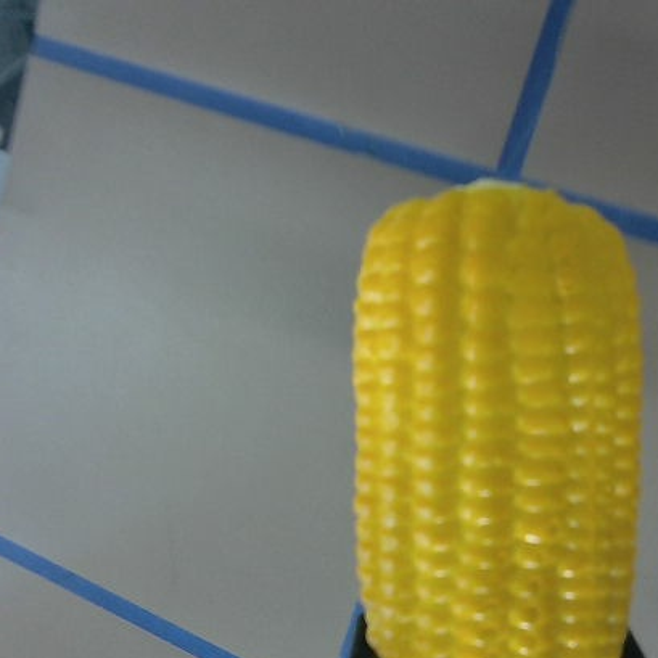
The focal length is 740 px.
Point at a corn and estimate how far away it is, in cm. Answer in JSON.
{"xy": [497, 361], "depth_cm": 12.3}
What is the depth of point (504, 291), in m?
0.123
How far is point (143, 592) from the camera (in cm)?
35.5
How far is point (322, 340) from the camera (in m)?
0.320
